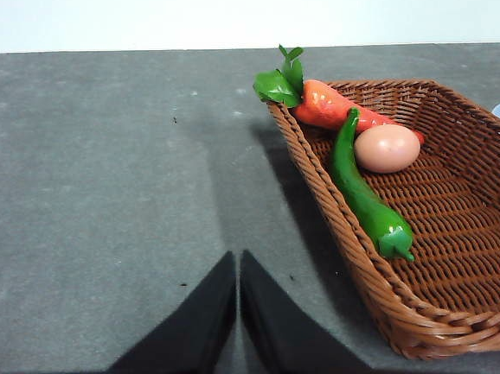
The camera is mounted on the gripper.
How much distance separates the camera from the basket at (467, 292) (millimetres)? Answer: around 257 mm
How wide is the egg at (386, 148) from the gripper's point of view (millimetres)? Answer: around 57 mm
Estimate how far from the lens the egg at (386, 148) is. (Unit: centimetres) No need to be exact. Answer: around 34 cm
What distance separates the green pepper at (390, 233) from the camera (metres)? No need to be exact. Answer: around 0.25 m
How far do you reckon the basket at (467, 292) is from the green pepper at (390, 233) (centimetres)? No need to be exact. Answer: around 7 cm
